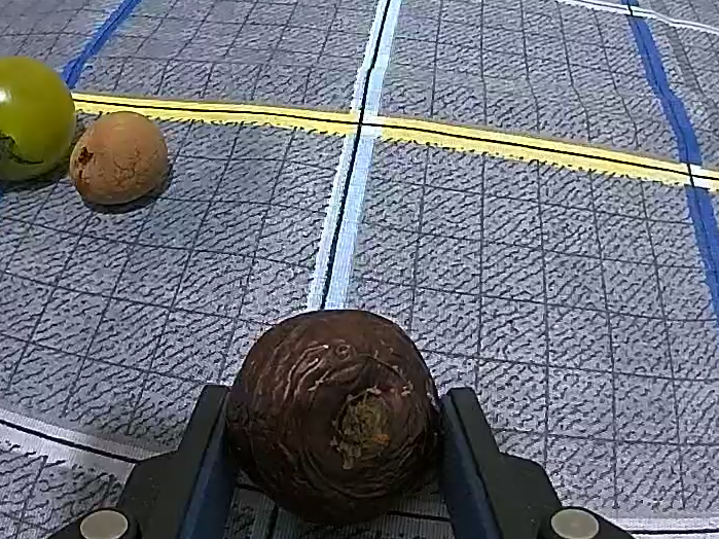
**Question:** Which way, left or right, is the correct direction to pan the camera to centre the checked cloth at (547, 205)?
[A] left
[B] right
**Answer:** [B] right

**Question:** Is the checked cloth at (547, 205) closer to the image's left edge than to its right edge?
[A] yes
[B] no
**Answer:** [B] no

